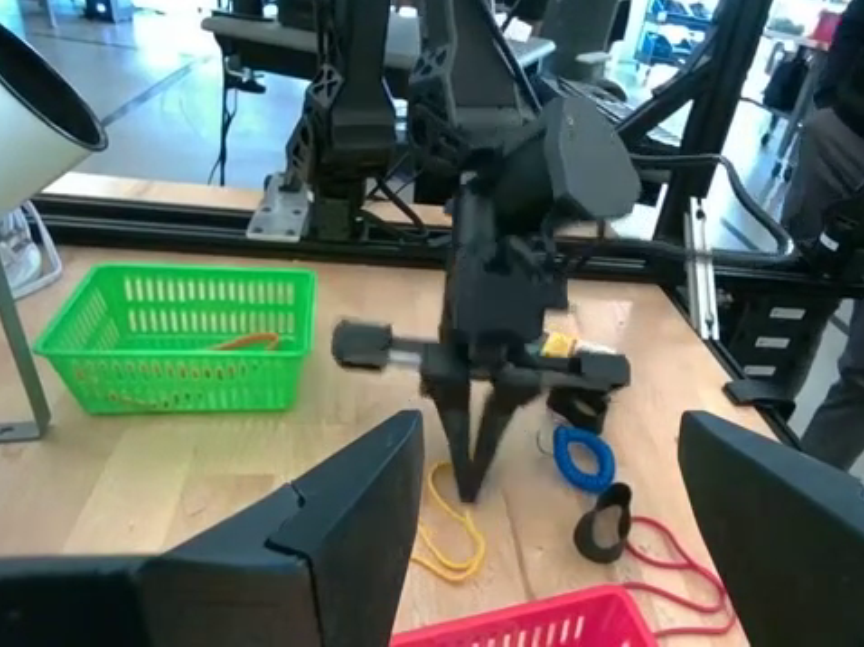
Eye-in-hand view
Distance from the fingertips to the green basket at pixel (140,328): 43.3 centimetres.
